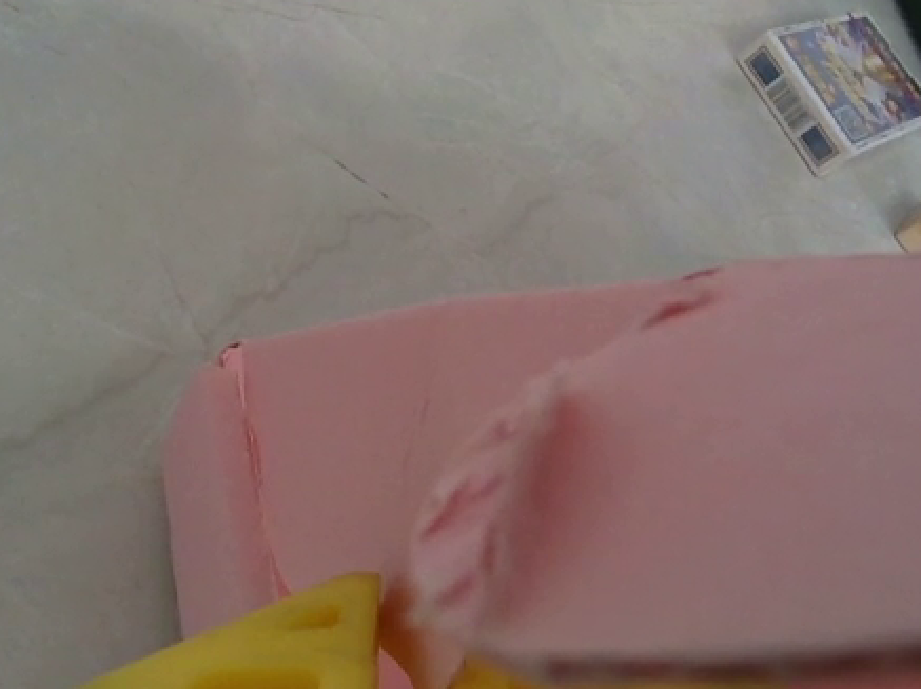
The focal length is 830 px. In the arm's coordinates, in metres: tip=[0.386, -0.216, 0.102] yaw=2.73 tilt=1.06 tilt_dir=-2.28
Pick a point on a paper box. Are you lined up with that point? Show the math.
Paper box: pixel (751, 451)
Spot straight below the gripper: (408, 621)
Gap right in the picture ≈ 0.005 m
Gap up in the picture ≈ 0.006 m
Picture right, in the arm's axes = (cos(yaw), sin(yaw)) = (cos(2.73), sin(2.73)) = (-0.916, 0.400)
Picture up, in the arm's axes = (-sin(yaw), cos(yaw)) = (-0.400, -0.916)
Move = gap right × picture right + gap up × picture up = 0.005 × (-0.916, 0.400) + 0.006 × (-0.400, -0.916) = (-0.007, -0.003) m
Target = tip + move = (0.386, -0.216) + (-0.007, -0.003) = (0.379, -0.219) m
Distance to move = √((-0.007)² + (-0.003)²) = 0.008 m
Lined up (within 0.02 m)? 0.008 < 0.02, so yes
